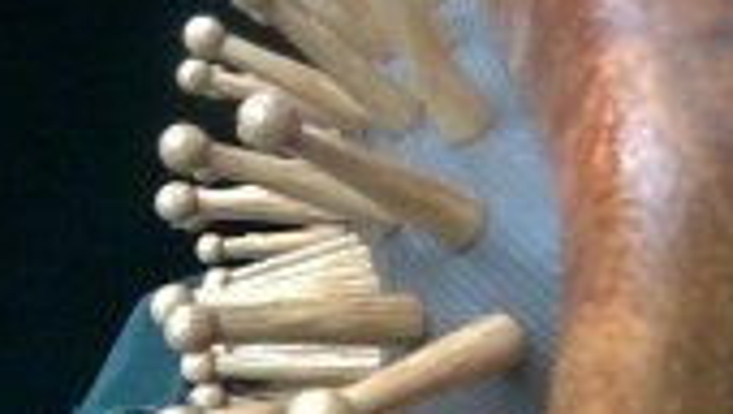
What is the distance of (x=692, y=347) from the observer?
55 millimetres

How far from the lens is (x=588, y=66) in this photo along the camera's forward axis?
64 mm

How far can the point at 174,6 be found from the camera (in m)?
1.232

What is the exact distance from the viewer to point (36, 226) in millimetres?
1142

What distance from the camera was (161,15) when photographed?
122.1 centimetres

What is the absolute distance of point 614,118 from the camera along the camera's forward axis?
0.198 ft

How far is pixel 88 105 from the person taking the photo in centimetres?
117.0

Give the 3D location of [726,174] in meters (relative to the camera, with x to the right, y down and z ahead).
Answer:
(0.021, -0.002, 0.056)

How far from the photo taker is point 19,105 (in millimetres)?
1113

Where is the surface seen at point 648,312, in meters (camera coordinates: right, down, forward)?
(0.017, 0.006, 0.056)

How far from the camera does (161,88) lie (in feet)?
4.044

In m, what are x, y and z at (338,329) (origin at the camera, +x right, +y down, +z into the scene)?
(-0.003, 0.011, 0.082)
